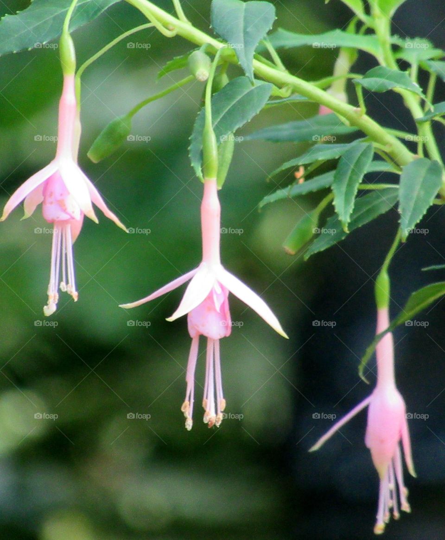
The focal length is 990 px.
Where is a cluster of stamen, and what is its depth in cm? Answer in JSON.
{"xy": [208, 386], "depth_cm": 21.4}
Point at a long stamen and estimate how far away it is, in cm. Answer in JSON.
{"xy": [190, 383], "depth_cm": 20.8}
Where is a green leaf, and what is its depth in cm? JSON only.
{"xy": [325, 41], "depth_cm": 25.7}
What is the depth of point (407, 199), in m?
0.20
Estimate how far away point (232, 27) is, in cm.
19.0
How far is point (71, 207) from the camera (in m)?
0.20
